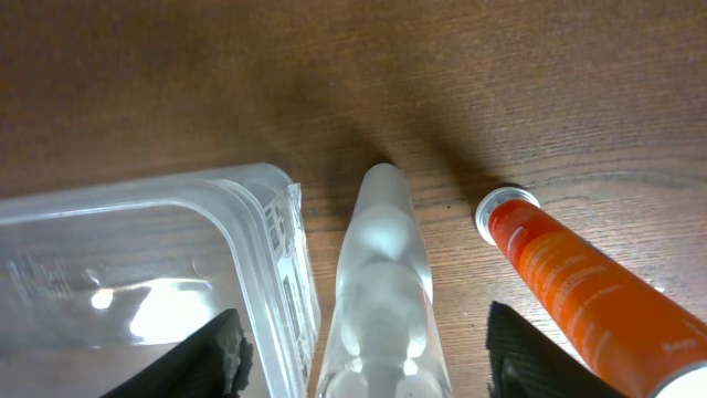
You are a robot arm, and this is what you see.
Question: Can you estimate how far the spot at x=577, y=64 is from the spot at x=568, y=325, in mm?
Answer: 137 millimetres

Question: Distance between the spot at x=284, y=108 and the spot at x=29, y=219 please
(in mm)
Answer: 187 millimetres

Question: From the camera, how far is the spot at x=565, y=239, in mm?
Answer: 131 millimetres

